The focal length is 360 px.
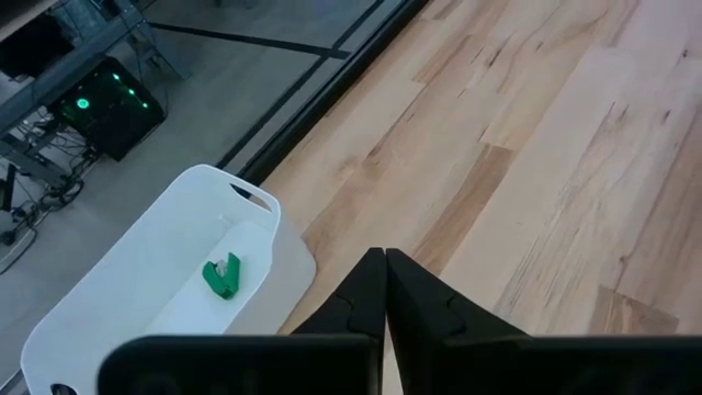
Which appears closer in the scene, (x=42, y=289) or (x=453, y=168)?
(x=453, y=168)

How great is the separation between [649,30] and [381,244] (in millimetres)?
324

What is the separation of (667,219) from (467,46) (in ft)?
0.89

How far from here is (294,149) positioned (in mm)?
413

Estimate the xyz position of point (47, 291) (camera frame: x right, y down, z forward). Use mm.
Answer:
(-1627, 481, 1870)

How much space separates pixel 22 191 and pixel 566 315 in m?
3.43

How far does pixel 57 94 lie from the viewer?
6.920 feet

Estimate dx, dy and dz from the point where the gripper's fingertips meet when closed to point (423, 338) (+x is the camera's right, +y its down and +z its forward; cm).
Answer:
(0.3, 0.7, -4.2)

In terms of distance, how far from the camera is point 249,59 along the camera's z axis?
2593 mm

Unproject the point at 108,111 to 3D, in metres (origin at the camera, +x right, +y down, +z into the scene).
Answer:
(-1.602, -0.585, 2.297)

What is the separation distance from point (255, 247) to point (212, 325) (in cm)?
7.5

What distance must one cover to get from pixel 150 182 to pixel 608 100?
2.32 meters

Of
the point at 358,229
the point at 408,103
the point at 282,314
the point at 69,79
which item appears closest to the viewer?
the point at 282,314

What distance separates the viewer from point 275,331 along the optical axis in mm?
282

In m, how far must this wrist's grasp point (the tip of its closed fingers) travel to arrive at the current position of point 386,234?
0.20

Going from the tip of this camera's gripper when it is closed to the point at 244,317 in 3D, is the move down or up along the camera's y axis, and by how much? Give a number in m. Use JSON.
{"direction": "down", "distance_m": 0.062}

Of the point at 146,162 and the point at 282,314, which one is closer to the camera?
the point at 282,314

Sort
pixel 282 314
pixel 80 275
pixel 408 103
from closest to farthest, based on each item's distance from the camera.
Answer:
pixel 282 314 < pixel 408 103 < pixel 80 275

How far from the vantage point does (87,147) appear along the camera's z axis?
245.5cm

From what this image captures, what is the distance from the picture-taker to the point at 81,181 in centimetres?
242.9

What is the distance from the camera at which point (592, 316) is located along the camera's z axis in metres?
0.22

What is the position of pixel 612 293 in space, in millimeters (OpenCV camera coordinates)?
(163, 58, 220)

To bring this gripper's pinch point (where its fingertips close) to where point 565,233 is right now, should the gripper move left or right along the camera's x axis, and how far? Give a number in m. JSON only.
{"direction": "right", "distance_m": 0.141}

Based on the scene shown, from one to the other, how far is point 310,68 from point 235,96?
55.6cm

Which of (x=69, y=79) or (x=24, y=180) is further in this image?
(x=24, y=180)

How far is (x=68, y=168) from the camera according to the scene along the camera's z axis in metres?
2.55

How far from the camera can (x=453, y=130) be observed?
0.34m
